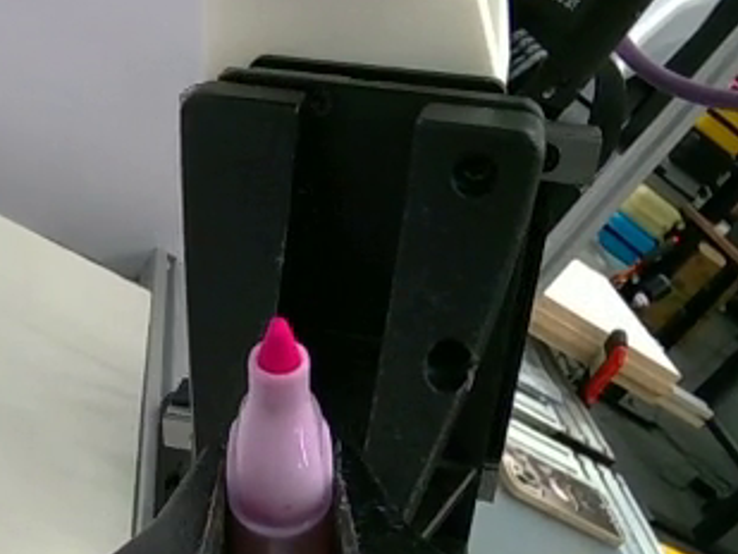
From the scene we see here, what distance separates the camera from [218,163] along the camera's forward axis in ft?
0.543

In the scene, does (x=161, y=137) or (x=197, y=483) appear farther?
(x=161, y=137)

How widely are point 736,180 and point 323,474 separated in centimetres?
498.8

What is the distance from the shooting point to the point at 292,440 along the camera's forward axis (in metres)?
0.113

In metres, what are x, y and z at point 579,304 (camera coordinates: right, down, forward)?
(0.262, 0.037, 1.205)

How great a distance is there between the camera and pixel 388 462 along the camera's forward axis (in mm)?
162

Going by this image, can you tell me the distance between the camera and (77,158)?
2.445ft

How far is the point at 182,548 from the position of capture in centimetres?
9.8

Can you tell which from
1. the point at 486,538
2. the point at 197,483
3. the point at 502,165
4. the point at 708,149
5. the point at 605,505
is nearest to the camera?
the point at 197,483

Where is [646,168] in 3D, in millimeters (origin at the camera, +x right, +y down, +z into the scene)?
(227, -88, 804)

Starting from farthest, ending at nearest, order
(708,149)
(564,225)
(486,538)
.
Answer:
(708,149)
(564,225)
(486,538)

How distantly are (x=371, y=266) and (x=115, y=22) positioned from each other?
0.584 meters

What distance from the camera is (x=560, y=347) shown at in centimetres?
117.7

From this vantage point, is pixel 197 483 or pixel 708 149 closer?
pixel 197 483

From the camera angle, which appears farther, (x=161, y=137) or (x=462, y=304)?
(x=161, y=137)

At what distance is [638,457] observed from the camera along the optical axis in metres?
4.002

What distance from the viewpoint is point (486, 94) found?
172mm

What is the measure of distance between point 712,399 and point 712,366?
178 mm

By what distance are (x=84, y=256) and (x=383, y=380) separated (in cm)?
67.1

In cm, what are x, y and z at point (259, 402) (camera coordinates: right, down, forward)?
(-1.3, 1.5, 11.2)

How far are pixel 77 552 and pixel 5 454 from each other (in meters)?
0.070

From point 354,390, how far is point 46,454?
37.5 cm

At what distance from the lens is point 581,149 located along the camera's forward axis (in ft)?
0.588
